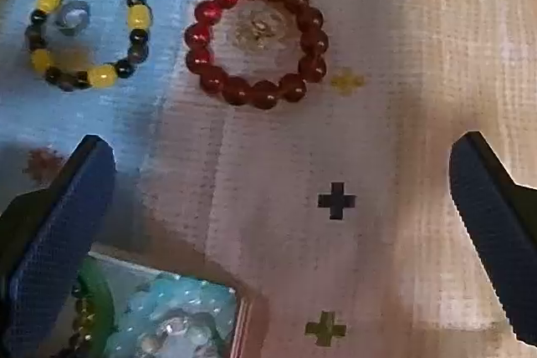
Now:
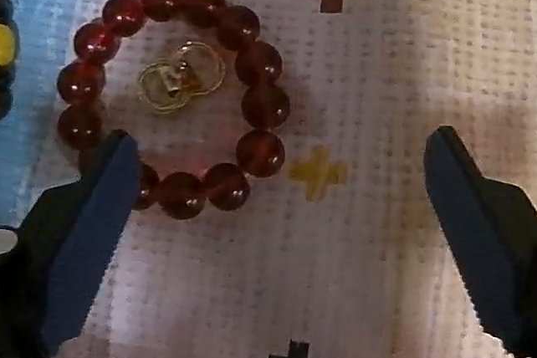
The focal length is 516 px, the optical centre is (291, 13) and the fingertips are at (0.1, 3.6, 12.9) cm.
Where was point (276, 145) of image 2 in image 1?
[321, 63]
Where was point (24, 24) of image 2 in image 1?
[155, 5]
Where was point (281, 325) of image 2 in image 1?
[326, 173]
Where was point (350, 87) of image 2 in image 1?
[365, 31]
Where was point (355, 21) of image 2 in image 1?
out of view
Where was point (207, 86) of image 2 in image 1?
[278, 34]
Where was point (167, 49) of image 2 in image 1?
[253, 15]
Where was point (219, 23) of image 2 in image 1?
out of view
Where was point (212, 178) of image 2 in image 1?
[283, 83]
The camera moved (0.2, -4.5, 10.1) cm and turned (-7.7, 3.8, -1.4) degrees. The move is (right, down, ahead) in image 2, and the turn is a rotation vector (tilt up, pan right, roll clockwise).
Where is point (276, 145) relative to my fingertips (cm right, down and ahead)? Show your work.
In image 1: (321, 63)
Lens distortion: small
Without the rotation = (321, 63) rotated by (7.7, -3.8, 1.4) degrees = (286, -6)
Disparity in y = -6 − 145 = -151 px
Pixels from centre = -6 − 13 = -19 px
Depth = (focal length × move down − pixels from centre × move ahead) / disparity = (516 × (-4.5) − (-19) × 10.1) / (-151) = (-2322 − (-191.9)) / (-151) = -2130.1 / (-151) = 14.1 cm
Right of the camera = (x − centre x) × depth / focal length = (276 − 291) × 14.1 / 516 = -0.4 cm
Down from the camera = (y − centre y) × depth / focal length = (145 − 13) × 14.1 / 516 = 3.6 cm
From the fingertips = (right, down, depth) − fingertips = (-0.4, 3.6, 14.1) − (0.1, 3.6, 12.9) = (-0.5, 0.0, 1.2) cm
Would closing now pinch that exact spot? maybe
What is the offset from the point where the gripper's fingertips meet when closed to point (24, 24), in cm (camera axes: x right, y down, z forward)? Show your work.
In image 1: (155, 5)
Lens distortion: too large to triangulate
Estimated depth ≈ 15.8 cm
Right of the camera ≈ -9.0 cm
Down from the camera ≈ 0.4 cm
From the fingertips = (right, down, depth) − fingertips = (-9.0, 0.4, 15.8) − (0.1, 3.6, 12.9) = (-9.1, -3.2, 2.9) cm
Would closing now pinch that exact spot? no
